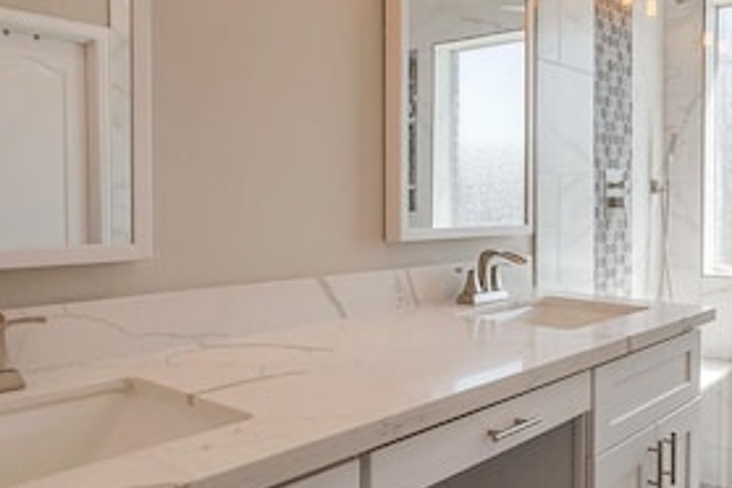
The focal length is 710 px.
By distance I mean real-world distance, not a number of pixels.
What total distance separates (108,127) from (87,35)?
0.52 ft

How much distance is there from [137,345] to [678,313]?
1.25m

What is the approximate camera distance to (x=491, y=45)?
6.53 feet

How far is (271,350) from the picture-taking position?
4.58 feet

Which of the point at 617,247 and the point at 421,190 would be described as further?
the point at 617,247

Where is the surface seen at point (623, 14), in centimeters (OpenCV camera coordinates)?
(92, -82, 233)

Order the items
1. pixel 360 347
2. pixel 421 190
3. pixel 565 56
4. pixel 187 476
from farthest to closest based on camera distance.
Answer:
pixel 565 56 > pixel 421 190 > pixel 360 347 > pixel 187 476

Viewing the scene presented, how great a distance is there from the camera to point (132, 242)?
1.33m

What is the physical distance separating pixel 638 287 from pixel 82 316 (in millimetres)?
1871

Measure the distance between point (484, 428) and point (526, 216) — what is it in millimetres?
1097

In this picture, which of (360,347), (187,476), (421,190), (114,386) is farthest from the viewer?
(421,190)

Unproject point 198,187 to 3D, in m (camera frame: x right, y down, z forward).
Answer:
(-0.31, -0.12, 1.43)

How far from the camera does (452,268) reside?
1964 millimetres

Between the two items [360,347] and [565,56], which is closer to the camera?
[360,347]

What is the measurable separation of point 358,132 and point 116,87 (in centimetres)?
58

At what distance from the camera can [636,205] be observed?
8.04ft

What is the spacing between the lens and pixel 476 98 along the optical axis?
6.41 feet

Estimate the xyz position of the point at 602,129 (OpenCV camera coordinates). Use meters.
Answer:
(0.84, -0.41, 2.37)

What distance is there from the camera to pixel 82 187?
1.27 metres

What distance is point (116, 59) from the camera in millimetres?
1285

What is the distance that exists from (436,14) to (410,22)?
0.37ft

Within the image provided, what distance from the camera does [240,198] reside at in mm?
1495
